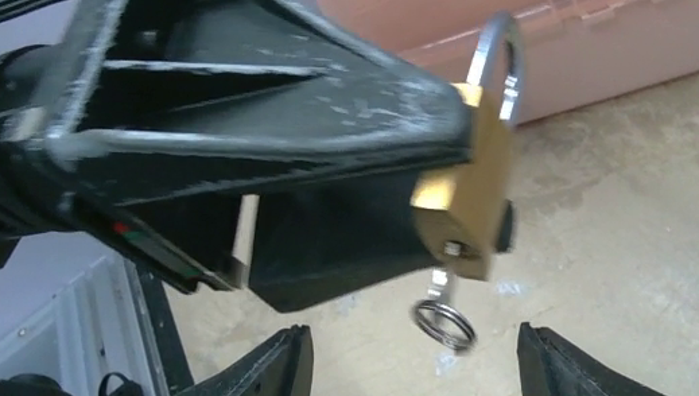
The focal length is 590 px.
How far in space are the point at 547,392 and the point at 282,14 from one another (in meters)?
0.104

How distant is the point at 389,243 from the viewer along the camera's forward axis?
0.154 meters

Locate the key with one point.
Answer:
(439, 284)

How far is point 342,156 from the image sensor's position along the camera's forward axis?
11.7cm

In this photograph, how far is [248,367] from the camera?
105 millimetres

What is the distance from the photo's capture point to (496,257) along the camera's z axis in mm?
427

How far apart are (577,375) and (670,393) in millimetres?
273

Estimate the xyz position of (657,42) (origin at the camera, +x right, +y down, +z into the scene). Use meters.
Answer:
(0.222, -0.113, 0.399)

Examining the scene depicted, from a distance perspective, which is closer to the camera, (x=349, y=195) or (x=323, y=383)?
(x=349, y=195)

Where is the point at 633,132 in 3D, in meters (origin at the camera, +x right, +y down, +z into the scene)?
(0.220, -0.051, 0.431)

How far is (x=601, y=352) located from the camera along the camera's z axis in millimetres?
345

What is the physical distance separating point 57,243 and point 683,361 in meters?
0.613

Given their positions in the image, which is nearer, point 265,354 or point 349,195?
point 265,354

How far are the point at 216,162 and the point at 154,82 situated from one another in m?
0.029

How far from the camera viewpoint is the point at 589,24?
383mm

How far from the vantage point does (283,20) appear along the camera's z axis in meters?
0.146

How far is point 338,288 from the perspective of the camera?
16.8cm

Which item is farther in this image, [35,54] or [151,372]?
[151,372]
